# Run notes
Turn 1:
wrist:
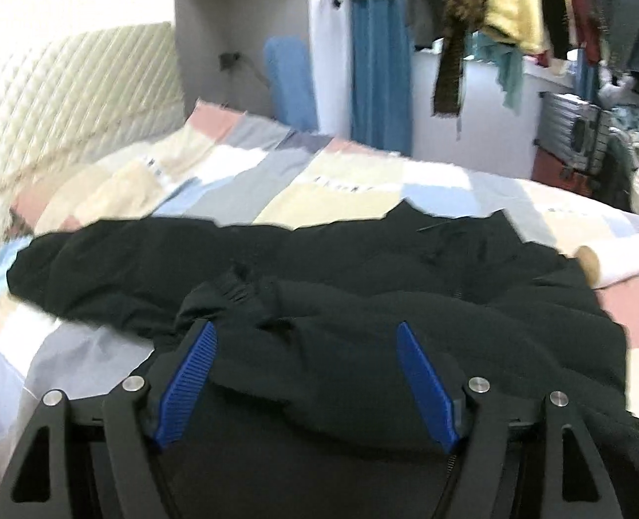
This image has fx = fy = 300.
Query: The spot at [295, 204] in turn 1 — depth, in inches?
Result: 22.6 inches
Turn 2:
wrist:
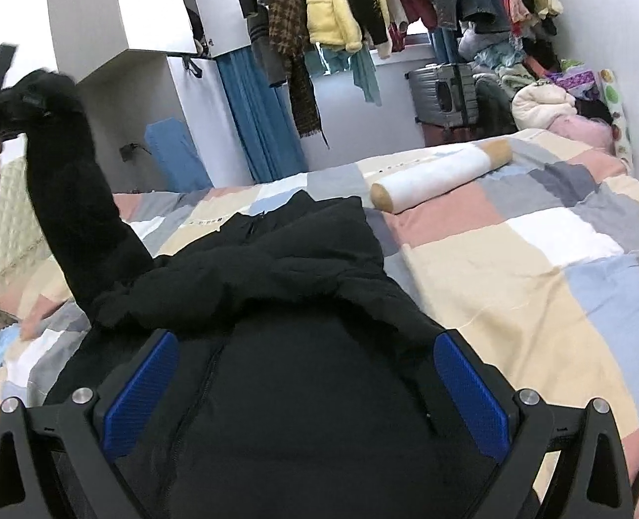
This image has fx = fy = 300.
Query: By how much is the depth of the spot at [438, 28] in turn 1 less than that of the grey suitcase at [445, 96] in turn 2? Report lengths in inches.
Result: 18.6 inches
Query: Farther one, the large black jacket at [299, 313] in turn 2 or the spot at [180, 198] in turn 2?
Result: The spot at [180, 198] in turn 2
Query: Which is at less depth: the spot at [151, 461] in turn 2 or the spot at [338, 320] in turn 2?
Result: The spot at [151, 461] in turn 2
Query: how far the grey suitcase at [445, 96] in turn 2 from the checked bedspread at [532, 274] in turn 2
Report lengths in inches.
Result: 64.8 inches
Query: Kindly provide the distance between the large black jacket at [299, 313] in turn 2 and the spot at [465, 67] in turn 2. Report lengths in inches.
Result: 73.5 inches
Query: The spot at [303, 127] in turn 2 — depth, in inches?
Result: 58.2 inches
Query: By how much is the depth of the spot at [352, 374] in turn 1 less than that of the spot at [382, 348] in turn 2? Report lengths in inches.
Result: 4.0 inches
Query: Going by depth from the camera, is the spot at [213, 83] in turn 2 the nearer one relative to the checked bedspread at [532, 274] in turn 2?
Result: No
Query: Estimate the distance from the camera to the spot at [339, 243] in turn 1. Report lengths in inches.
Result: 16.3 inches
